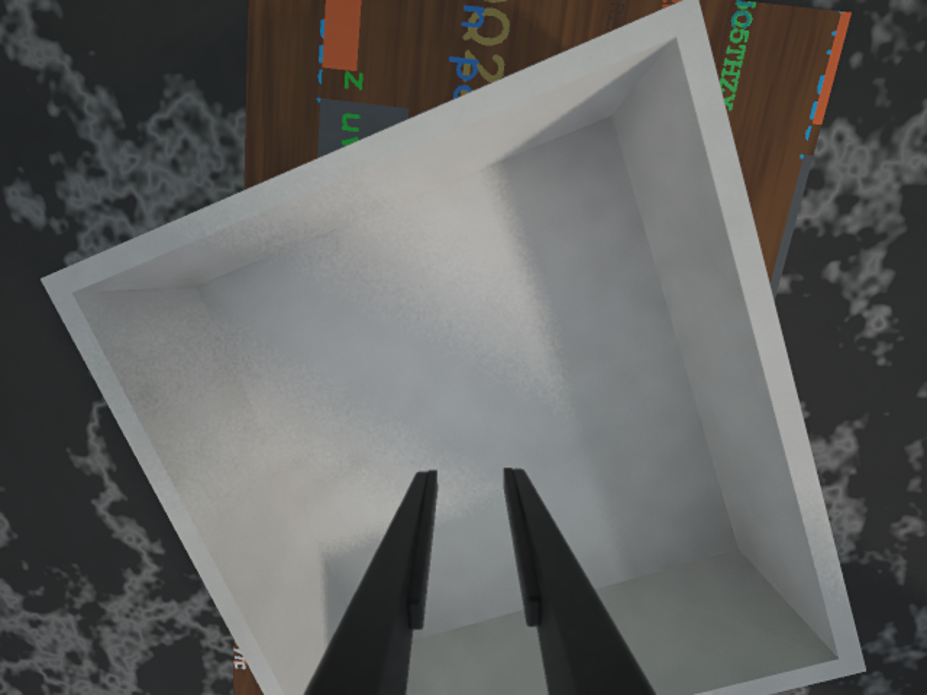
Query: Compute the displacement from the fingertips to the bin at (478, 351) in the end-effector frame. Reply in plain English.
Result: Should be 0.4 cm to the right, 1.8 cm up and 6.4 cm forward.
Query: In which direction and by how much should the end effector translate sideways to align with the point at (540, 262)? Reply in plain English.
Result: Just about 2.8 cm to the right.
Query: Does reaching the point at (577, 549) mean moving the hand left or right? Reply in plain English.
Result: Hmm, right.
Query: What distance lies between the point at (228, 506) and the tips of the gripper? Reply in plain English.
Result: 9.4 cm.
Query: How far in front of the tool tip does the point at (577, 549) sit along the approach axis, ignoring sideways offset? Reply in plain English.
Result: About 5.8 cm along the axis.
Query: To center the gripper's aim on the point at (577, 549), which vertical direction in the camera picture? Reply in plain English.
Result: Nudge it down.
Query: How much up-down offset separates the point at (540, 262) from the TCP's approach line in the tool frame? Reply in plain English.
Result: Approximately 5.3 cm up.
